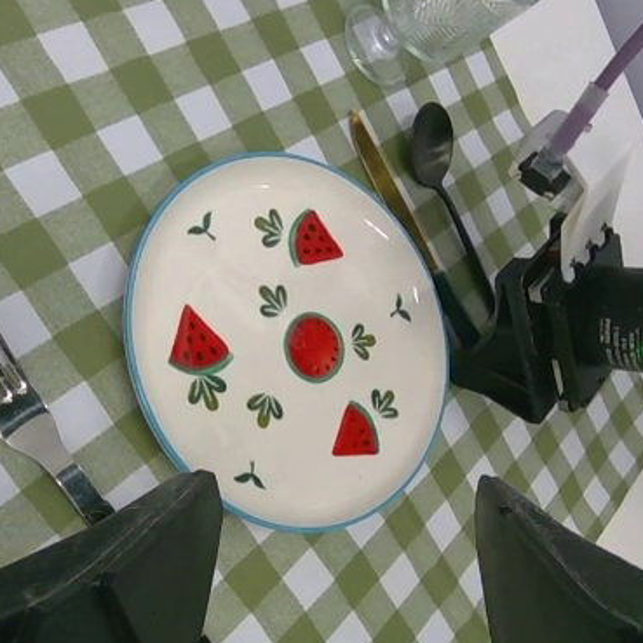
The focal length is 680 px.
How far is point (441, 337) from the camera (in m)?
0.433
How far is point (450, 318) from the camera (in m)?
0.465
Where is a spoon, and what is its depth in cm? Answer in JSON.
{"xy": [431, 136], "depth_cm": 45.4}
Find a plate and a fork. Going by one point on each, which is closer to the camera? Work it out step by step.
Plate: pixel (286, 349), depth ≈ 37.6 cm
Fork: pixel (0, 392), depth ≈ 28.8 cm
Compare the depths: 28.8 < 37.6
Closer to the camera: fork
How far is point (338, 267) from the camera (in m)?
0.403
